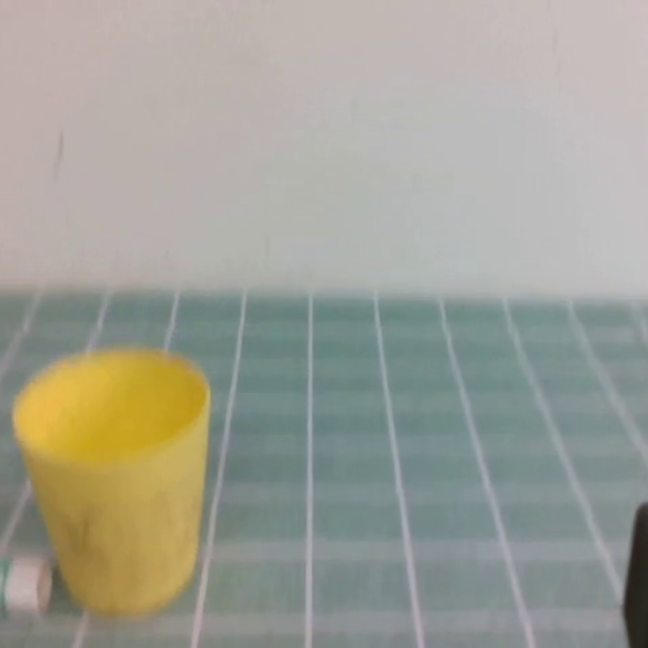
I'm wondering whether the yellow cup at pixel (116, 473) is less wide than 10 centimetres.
Yes
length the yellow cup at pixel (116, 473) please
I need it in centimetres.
11.9
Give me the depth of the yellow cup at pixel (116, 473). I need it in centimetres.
32.2
